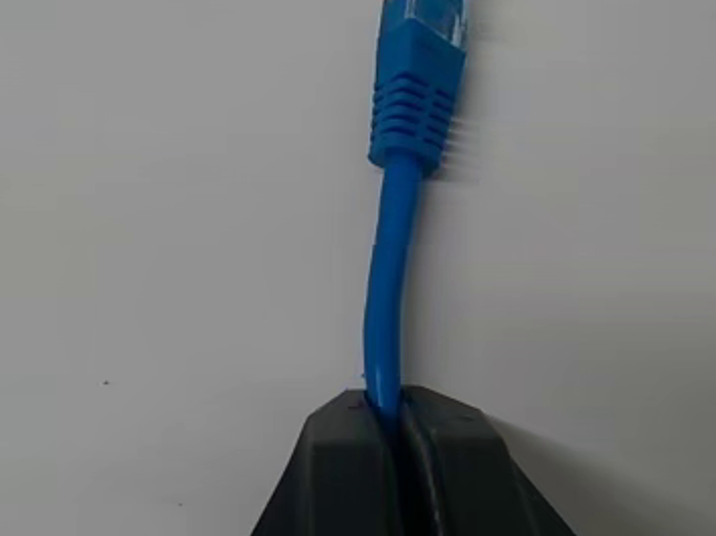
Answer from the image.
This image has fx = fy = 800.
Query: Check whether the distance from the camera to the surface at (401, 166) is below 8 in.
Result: yes
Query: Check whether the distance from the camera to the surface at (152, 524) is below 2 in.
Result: no
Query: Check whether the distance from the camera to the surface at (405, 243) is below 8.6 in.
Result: yes
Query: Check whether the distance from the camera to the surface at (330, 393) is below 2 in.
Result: no
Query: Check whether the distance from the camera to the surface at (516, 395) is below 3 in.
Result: no
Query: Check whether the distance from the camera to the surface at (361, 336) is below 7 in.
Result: yes
